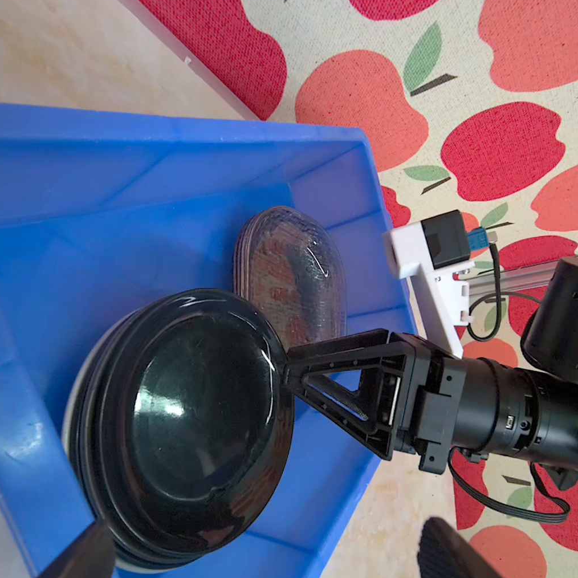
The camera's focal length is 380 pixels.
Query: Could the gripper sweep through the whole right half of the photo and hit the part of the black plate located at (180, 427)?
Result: no
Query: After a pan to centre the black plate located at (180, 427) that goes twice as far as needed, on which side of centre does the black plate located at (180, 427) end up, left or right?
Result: right
